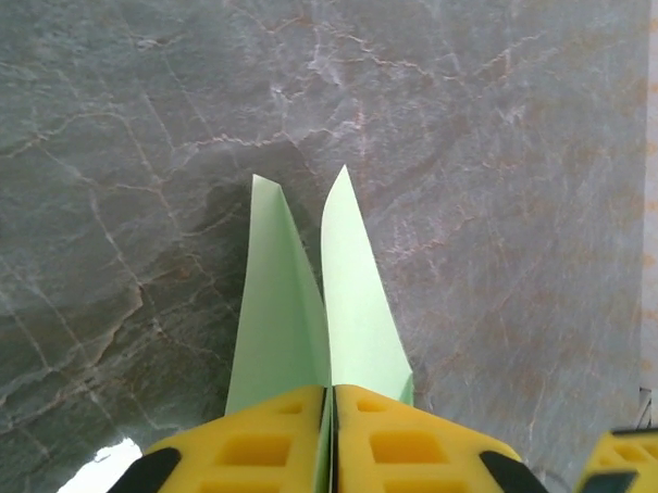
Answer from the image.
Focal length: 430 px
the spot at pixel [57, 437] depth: 0.085 m
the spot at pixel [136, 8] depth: 0.091 m
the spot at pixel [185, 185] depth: 0.101 m
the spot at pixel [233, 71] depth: 0.109 m
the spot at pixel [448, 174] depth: 0.184 m
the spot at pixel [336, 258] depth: 0.139 m
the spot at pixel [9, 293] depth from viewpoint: 0.078 m
